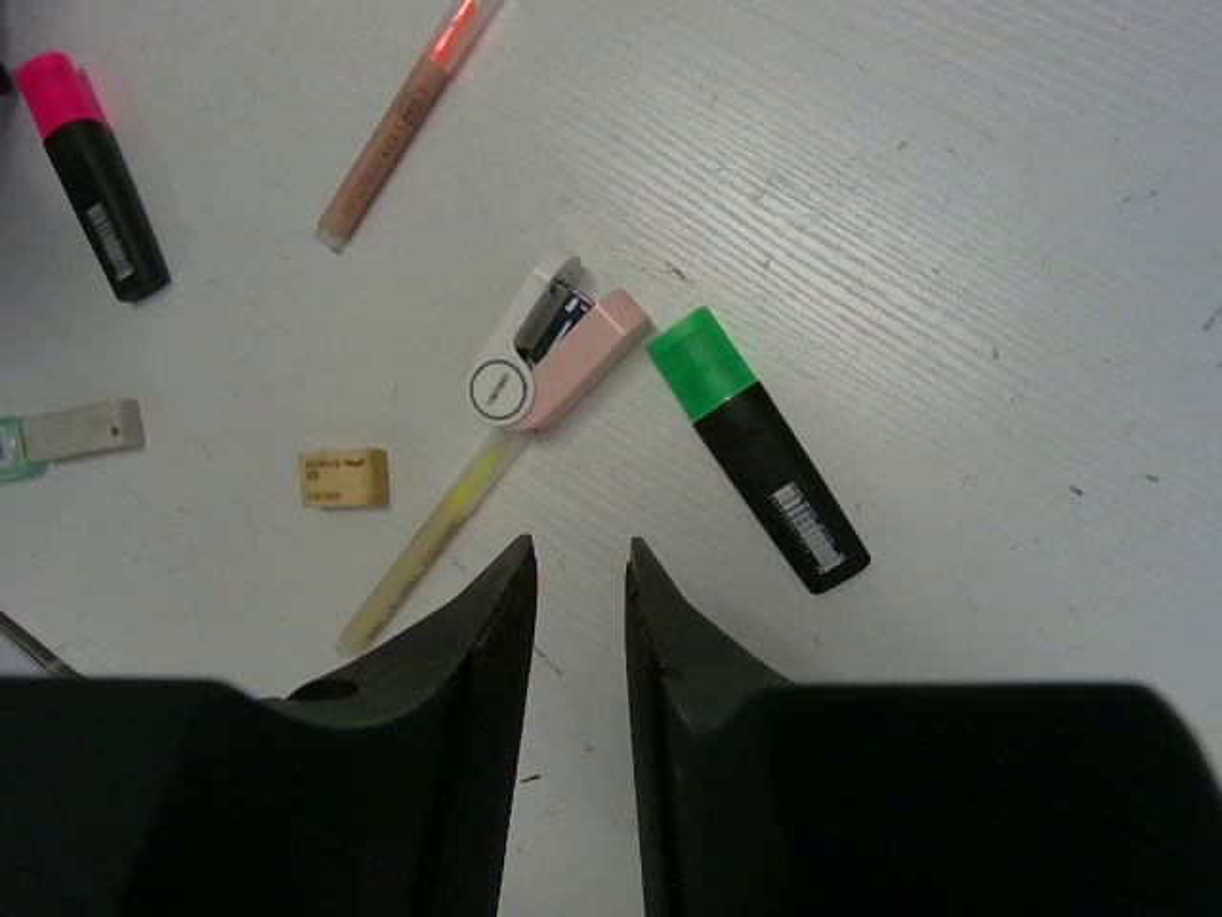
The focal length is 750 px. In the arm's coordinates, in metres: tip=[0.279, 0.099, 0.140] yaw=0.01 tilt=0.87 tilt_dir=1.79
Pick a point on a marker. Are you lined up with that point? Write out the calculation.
Marker: at (79, 142)
Spot straight below the gripper: (678, 500)
Offset right in the picture ≈ -0.251 m
Offset up in the picture ≈ 0.145 m
Picture right, in the arm's axes = (cos(yaw), sin(yaw)) = (cos(0.01), sin(0.01)) = (1.000, 0.010)
Picture up, in the arm's axes = (-sin(yaw), cos(yaw)) = (-0.010, 1.000)
Move = offset right × picture right + offset up × picture up = -0.251 × (1.000, 0.010) + 0.145 × (-0.010, 1.000) = (-0.252, 0.142) m
Target = tip + move = (0.279, 0.099) + (-0.252, 0.142) = (0.027, 0.241) m
Distance to move = √((-0.252)² + 0.142²) = 0.289 m
Lined up (within 0.02 m)? 0.289 ≥ 0.02, so no
